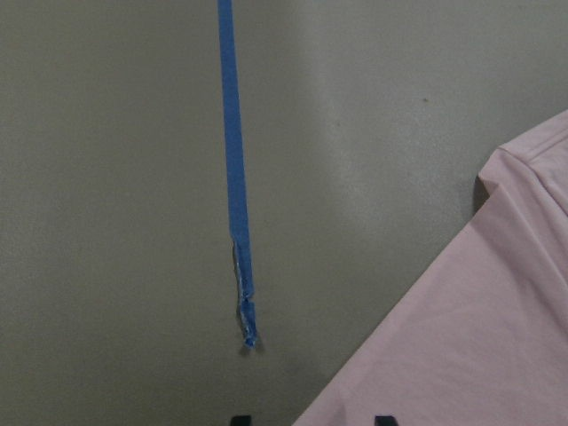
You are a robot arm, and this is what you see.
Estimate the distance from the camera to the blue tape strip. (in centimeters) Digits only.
22.0
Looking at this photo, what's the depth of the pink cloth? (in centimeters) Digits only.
19.4
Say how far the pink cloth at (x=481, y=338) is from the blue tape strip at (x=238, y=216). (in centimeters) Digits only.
13.3
